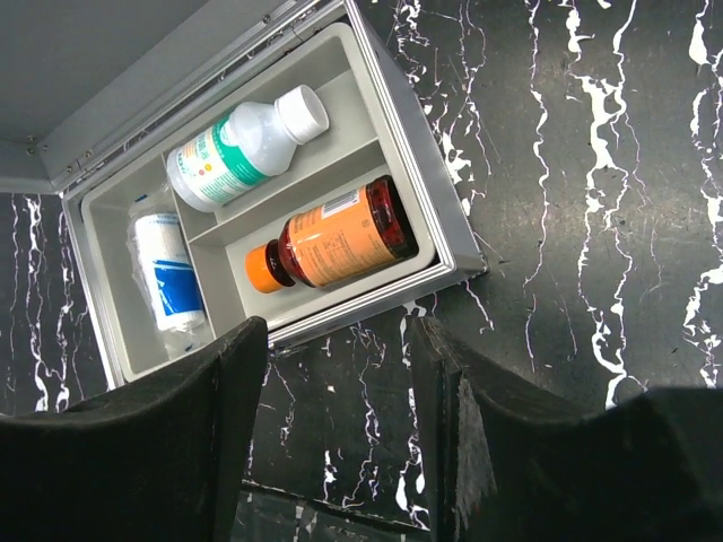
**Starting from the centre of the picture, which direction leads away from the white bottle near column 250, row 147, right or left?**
Right

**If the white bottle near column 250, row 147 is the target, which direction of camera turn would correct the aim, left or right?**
Left

